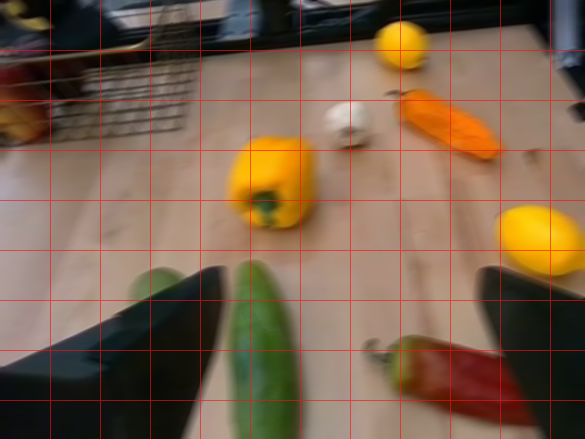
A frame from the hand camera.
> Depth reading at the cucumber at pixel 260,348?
Somewhere near 27.0 centimetres.
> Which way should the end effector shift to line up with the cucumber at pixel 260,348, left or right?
Left, that's it.
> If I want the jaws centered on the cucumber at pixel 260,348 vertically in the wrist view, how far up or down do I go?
11.7 centimetres down.
